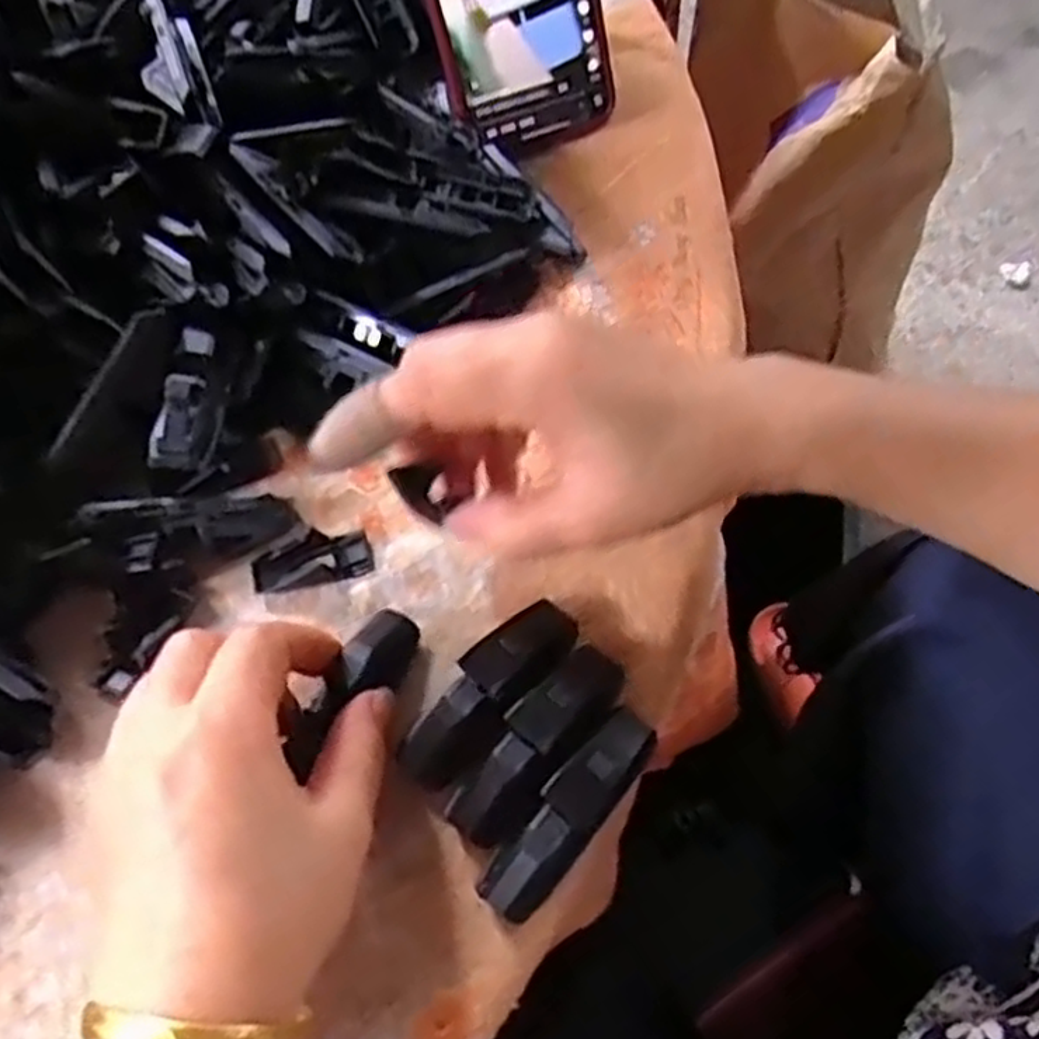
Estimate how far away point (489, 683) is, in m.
0.289
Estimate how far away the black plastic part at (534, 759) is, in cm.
29.0
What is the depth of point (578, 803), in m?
0.273
